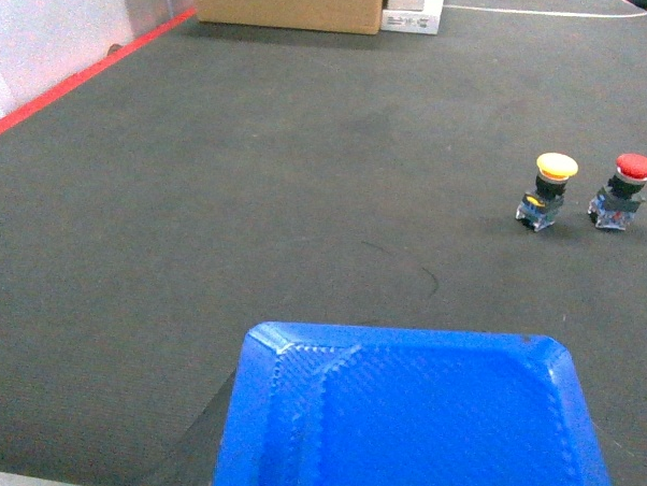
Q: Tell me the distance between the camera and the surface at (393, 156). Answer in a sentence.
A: The camera is separated from the surface at (393, 156) by 60.7 cm.
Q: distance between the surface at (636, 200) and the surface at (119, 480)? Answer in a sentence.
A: A string stretched from the surface at (636, 200) to the surface at (119, 480) would measure 53.7 cm.
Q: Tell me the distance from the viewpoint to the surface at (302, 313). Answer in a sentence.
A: From the lens, the surface at (302, 313) is about 39.1 cm away.
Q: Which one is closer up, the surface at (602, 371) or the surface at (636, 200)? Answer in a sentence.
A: Weighing the surface at (602, 371) against the surface at (636, 200) for camera distance, the nearer is the surface at (602, 371).
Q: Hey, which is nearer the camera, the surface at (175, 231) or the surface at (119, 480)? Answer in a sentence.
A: Between the surface at (175, 231) and the surface at (119, 480), the one more in the foreground is the surface at (119, 480).
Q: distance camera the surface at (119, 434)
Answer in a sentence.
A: In this image, the depth of the surface at (119, 434) is roughly 31.4 cm.
